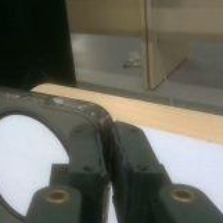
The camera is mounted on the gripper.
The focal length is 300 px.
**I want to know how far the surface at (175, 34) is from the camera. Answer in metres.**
1.664 metres

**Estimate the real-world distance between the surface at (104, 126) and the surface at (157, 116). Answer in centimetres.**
38.9 centimetres

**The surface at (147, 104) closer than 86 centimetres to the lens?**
yes

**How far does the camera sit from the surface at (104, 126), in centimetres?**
11.5 centimetres

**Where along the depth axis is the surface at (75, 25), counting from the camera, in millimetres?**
1937 millimetres

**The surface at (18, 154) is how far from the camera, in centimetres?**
39.8 centimetres

